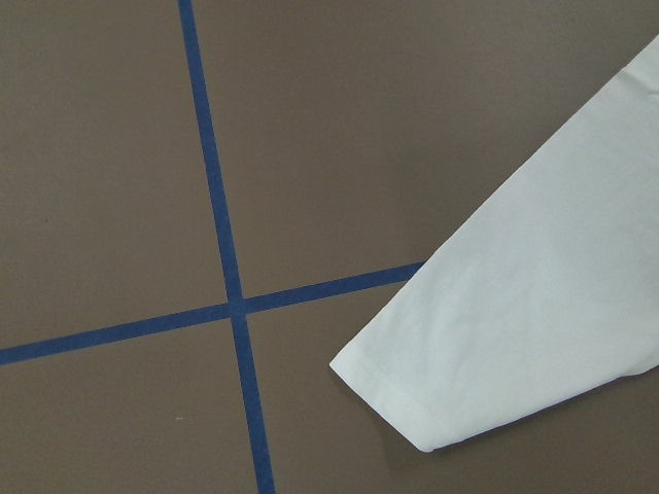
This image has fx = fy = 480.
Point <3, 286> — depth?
About 0.316 m.
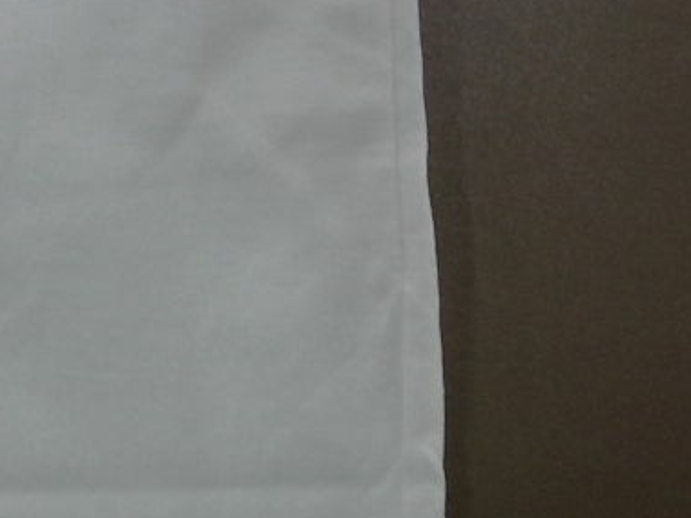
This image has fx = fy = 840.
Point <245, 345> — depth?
About 0.177 m.
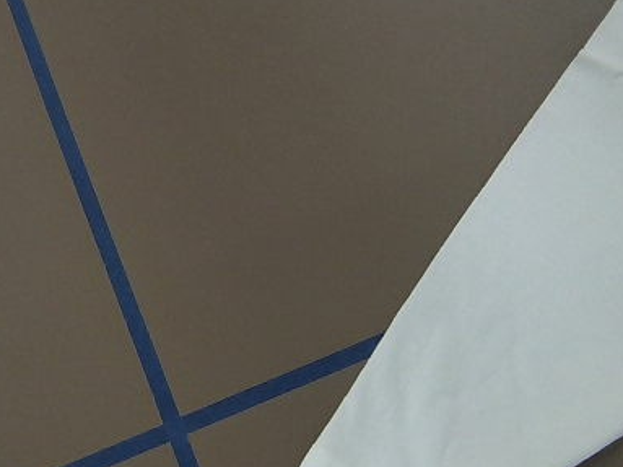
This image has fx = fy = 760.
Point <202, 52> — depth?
About 0.472 m.
